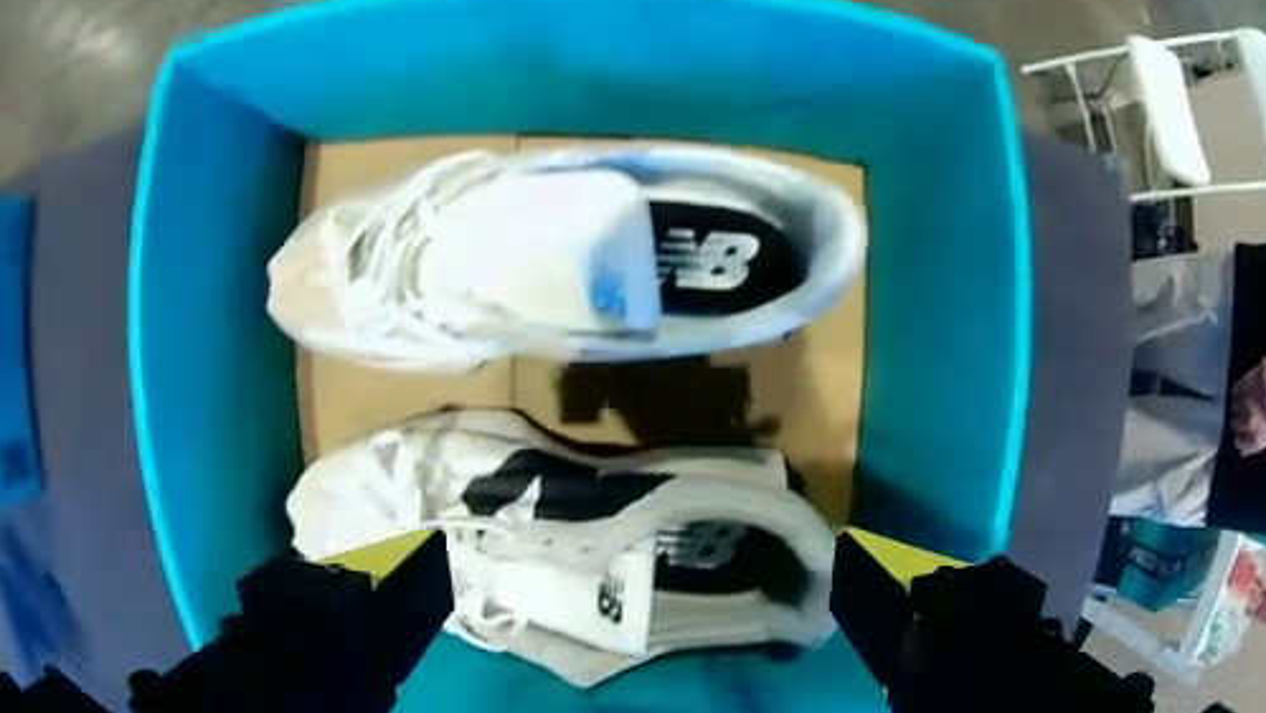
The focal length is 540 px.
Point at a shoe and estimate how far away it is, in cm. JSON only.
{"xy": [442, 277], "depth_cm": 19.7}
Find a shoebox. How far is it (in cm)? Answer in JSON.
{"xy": [894, 402], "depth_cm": 27.8}
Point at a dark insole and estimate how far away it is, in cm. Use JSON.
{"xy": [729, 262], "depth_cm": 25.7}
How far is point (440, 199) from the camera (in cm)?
19.5
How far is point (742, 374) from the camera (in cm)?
30.6
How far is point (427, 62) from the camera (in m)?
0.197
